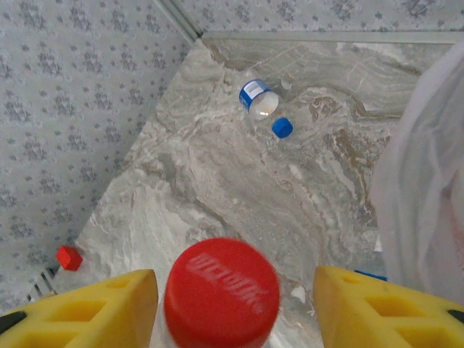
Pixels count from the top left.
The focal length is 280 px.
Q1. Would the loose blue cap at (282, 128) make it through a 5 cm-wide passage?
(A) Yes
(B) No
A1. (A) Yes

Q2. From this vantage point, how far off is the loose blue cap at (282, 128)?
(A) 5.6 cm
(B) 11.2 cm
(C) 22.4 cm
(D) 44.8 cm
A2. (D) 44.8 cm

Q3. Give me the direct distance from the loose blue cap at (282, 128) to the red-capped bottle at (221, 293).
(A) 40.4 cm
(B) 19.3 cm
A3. (A) 40.4 cm

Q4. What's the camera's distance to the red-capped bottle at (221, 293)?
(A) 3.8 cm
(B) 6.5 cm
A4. (B) 6.5 cm

